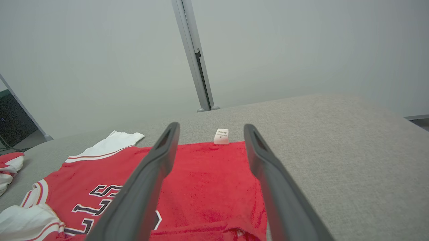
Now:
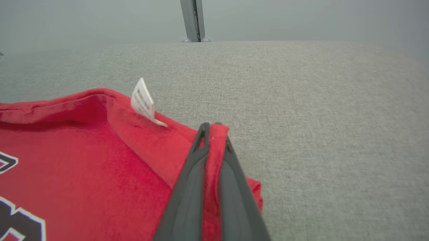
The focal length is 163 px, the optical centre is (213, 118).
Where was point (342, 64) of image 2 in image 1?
[306, 109]
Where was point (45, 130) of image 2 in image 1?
hidden
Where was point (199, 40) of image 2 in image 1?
[210, 108]
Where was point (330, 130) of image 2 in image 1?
[301, 145]
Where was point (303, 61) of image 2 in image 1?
[282, 112]
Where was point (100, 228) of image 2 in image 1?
[190, 206]
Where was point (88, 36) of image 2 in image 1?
[126, 116]
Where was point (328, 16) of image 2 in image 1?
[299, 78]
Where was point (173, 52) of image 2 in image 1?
[201, 118]
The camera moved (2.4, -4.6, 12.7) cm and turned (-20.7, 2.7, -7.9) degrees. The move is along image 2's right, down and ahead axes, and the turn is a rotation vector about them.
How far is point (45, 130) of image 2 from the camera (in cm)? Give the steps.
In image 1: hidden, so can't triangulate
Depth ≈ 14.9 cm
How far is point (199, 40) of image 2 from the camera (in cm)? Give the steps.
In image 1: (210, 108)
Lens distortion: small
Corrected for the turn = (210, 108) rotated by (20.7, -2.7, 7.9) degrees = (207, 44)
Shift in x = 207 - 199 = 8 px, too small to triangulate
Depth ≈ 57.4 cm
